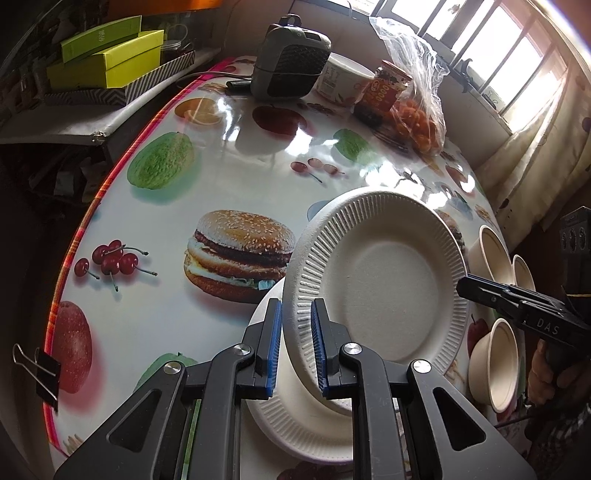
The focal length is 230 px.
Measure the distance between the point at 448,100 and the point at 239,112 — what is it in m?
0.651

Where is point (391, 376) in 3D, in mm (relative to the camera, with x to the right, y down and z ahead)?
(34, 45, 65)

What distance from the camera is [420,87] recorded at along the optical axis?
335mm

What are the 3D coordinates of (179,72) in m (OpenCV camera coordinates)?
(-0.239, -0.367, 0.324)

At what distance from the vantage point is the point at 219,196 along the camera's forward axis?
0.204 meters

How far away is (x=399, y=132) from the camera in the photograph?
391 mm

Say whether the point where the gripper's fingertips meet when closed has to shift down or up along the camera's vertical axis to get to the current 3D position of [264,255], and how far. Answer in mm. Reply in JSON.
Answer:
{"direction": "up", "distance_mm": 29}

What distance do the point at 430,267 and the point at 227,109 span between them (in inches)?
12.61

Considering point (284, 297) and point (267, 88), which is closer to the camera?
point (284, 297)

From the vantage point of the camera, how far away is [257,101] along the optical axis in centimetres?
30.3

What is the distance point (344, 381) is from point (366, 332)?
0.083m

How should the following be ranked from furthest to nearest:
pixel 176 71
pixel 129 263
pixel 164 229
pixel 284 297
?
pixel 176 71 → pixel 164 229 → pixel 129 263 → pixel 284 297

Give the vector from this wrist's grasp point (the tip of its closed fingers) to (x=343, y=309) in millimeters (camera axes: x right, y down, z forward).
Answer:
(32, 5, 11)

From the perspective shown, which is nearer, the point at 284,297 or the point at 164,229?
the point at 284,297

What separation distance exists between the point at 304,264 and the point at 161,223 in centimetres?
13.3

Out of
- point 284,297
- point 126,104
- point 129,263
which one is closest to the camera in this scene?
point 284,297

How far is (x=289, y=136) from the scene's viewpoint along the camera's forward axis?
278 mm

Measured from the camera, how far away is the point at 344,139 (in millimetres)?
319

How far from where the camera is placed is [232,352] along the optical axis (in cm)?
7.6

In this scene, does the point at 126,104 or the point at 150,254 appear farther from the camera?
the point at 126,104

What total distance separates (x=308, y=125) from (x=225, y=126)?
4.99 inches

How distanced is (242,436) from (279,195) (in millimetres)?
220

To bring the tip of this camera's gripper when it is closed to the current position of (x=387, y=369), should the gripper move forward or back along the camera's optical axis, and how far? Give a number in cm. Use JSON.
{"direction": "back", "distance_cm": 6.2}

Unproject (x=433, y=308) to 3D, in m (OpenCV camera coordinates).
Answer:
(0.115, 0.050, 0.158)

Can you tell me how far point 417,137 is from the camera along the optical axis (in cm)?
38.4

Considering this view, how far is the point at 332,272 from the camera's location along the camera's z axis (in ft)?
0.469

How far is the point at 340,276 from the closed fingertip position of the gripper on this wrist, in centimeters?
3.7
